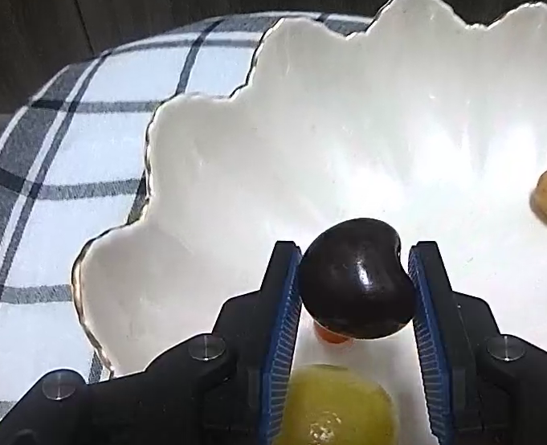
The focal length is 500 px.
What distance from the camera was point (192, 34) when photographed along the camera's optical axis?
0.957 ft

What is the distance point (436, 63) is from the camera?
20.7cm

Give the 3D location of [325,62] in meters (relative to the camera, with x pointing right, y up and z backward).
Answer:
(0.021, 0.067, -0.198)

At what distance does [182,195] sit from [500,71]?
0.505ft

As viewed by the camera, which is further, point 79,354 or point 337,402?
point 79,354

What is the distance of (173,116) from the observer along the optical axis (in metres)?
0.17

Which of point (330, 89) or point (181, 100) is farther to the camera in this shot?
point (330, 89)

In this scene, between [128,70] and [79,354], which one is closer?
[79,354]

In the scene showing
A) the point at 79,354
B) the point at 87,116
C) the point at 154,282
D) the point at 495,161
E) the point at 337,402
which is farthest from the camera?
the point at 87,116

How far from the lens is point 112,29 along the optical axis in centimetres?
61.6

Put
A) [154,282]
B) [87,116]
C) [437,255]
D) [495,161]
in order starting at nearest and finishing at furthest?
1. [437,255]
2. [154,282]
3. [495,161]
4. [87,116]

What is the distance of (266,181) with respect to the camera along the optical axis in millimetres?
196

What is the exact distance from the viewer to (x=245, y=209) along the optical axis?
0.19m

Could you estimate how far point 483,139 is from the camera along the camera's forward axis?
218mm

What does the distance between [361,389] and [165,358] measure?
0.08 metres

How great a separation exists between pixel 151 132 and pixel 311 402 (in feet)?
0.33

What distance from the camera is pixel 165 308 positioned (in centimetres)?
15.9

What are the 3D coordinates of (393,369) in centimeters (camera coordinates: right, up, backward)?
(4.4, -5.8, -18.0)

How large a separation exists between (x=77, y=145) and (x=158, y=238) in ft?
0.38

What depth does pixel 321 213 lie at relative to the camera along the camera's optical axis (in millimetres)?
209

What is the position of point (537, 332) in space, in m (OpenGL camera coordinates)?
(0.106, -0.050, -0.181)

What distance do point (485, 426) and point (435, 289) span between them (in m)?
0.04

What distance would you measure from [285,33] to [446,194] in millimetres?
103
